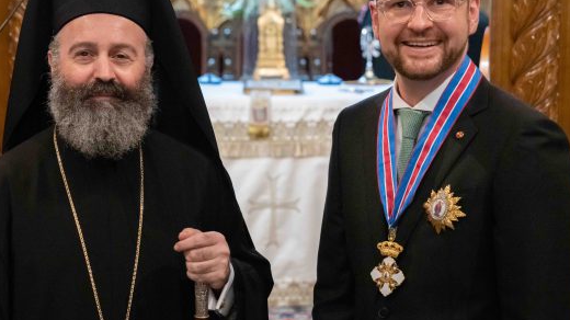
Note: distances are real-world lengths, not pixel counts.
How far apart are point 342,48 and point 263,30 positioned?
3.48 meters

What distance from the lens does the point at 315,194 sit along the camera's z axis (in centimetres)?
630

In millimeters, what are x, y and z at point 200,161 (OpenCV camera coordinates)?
(-275, 5, 2806)

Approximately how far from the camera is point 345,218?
252 centimetres

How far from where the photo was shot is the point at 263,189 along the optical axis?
6250mm

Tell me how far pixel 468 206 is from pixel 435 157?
163 millimetres

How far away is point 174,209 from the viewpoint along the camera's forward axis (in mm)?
2706

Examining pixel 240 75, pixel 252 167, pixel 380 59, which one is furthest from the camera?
pixel 240 75

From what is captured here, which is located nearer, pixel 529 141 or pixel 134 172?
pixel 529 141

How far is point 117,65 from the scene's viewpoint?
2.57 m

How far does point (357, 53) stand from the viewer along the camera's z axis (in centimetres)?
1078

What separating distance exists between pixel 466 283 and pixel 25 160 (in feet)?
4.40

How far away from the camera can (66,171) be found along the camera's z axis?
2.66m

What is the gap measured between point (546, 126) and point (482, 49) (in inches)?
126

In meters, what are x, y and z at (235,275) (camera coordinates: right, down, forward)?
(-0.15, 0.35, 2.63)

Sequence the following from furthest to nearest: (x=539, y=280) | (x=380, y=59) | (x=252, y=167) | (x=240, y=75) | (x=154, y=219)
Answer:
(x=240, y=75) > (x=380, y=59) > (x=252, y=167) > (x=154, y=219) > (x=539, y=280)

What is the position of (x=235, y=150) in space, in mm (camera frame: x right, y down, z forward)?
(-357, -67, 6201)

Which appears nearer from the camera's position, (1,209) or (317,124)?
(1,209)

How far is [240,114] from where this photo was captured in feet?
20.4

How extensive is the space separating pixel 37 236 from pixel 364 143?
1.00 m

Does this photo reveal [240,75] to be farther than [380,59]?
Yes

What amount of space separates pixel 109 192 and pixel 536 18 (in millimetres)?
2381

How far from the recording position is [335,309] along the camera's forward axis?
257 cm
